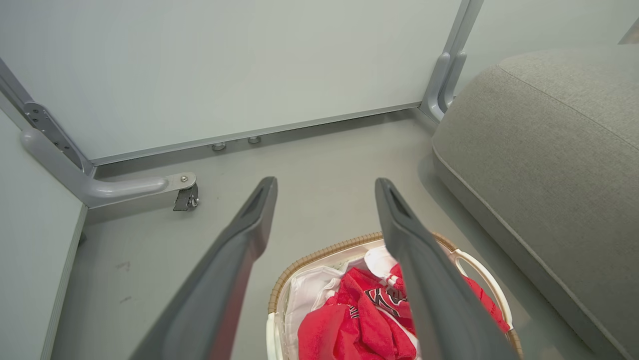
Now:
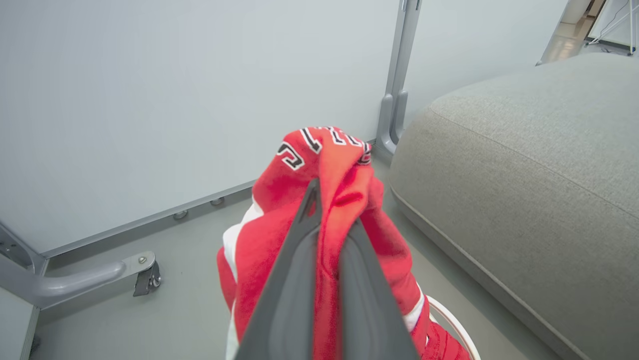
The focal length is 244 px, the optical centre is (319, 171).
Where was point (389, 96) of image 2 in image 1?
[447, 55]
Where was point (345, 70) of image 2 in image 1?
[408, 16]
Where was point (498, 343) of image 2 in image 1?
[518, 317]
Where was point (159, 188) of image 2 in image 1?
[204, 115]
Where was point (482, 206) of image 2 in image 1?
[539, 174]
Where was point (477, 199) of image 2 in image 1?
[534, 166]
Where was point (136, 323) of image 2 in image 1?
[173, 236]
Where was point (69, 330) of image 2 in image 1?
[111, 232]
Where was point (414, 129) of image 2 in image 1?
[476, 87]
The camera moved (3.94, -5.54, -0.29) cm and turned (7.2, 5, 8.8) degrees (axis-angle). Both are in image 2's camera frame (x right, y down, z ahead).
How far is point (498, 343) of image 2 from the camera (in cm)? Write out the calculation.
In image 1: (518, 317)
Lens distortion: too large to triangulate
Estimated depth ≈ 44.4 cm
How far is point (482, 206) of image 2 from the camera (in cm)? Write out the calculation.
In image 1: (539, 174)
Lens distortion: small
Corrected for the turn = (539, 174) rotated by (-7.2, -5, -8.8) degrees = (504, 173)
Disparity in y = 173 - 206 = -33 px
Pixels from centre = 173 - 171 = 2 px
Depth = (focal length × move down - pixels from centre × move ahead) / disparity = (244 × (-5.54) - 2 × (-0.29)) / (-33) = (-1351.76 - (-0.58)) / (-33) = -1351.18 / (-33) = 40.9 cm
